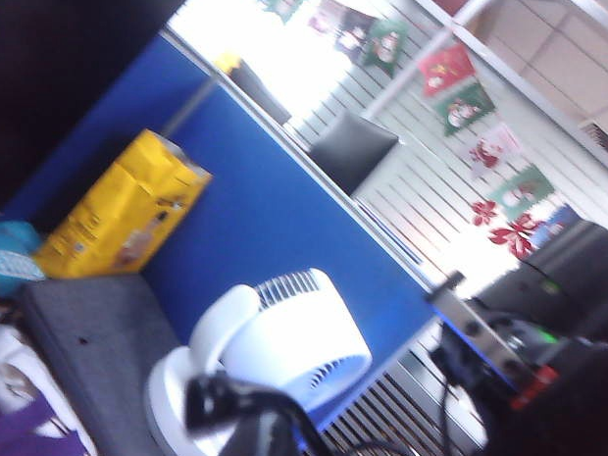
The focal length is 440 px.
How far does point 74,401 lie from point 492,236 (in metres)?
1.727

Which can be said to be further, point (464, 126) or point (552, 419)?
point (464, 126)

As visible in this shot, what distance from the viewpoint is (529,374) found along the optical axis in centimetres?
15.9

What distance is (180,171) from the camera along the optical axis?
0.700 m

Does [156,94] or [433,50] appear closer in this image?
[156,94]

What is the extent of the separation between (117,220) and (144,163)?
0.098 meters

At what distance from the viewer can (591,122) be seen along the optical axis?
2.664m

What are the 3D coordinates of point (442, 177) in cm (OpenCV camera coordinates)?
(61.1, -22.0, 195.0)

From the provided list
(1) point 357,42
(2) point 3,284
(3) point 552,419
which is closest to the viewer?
(3) point 552,419

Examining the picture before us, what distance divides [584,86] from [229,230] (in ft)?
8.641

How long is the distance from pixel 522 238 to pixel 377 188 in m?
0.642

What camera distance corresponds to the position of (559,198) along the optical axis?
1.818m

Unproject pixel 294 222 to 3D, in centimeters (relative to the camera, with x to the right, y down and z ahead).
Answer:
(-1.7, -1.0, 79.0)

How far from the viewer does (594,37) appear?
2.256 meters

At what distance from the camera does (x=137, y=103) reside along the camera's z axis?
745 mm

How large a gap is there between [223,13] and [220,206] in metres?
1.823

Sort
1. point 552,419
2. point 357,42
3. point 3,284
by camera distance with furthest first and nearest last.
1. point 357,42
2. point 3,284
3. point 552,419

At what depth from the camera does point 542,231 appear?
5.994ft

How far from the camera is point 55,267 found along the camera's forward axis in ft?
2.333

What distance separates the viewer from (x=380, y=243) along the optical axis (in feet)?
2.471

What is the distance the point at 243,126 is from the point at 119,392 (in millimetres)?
486

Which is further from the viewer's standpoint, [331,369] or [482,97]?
[482,97]

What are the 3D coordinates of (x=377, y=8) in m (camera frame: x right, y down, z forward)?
(0.342, -1.028, 2.084)
